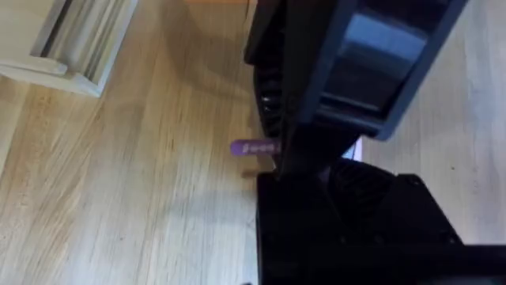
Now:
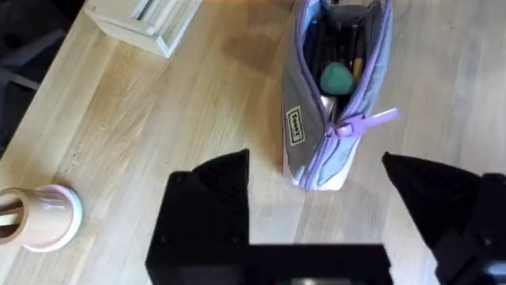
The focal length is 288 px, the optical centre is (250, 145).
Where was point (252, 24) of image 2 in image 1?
[202, 35]
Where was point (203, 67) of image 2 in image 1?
[148, 101]
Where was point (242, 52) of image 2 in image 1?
[195, 73]
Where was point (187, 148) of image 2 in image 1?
[144, 214]
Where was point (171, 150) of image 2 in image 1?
[124, 221]
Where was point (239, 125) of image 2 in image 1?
[207, 171]
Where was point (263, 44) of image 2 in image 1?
[221, 59]
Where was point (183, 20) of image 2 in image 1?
[111, 43]
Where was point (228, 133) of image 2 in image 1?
[195, 185]
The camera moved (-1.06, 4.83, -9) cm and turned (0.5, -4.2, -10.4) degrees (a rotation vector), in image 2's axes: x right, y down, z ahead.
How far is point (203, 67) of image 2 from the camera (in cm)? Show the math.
Match in image 1: (148, 101)
Lens distortion: small
Corrected for the turn = (148, 101) rotated by (-0.5, 4.2, 10.4) degrees = (180, 89)
Parallax in x = 180 - 203 = -23 px
Pixels from centre = 180 - 250 = -70 px
Depth = (focal length * move right - pixels from centre * move ahead) / parallax = (288 * (-1.06) - (-70) * (-9)) / (-23) = (-305.28 - 630) / (-23) = -935.28 / (-23) = 40.7 cm
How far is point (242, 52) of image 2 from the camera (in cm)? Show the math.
Match in image 1: (195, 73)
Lens distortion: small
Corrected for the turn = (195, 73) rotated by (-0.5, 4.2, 10.4) degrees = (230, 70)
Parallax in y = 70 - 52 = 18 px
Pixels from centre = 70 - 145 = -75 px
Depth = (focal length * move down - pixels from centre * move ahead) / parallax = (288 * 4.83 - (-75) * (-9)) / 18 = (1391.04 - 675) / 18 = 716.04 / 18 = 39.8 cm
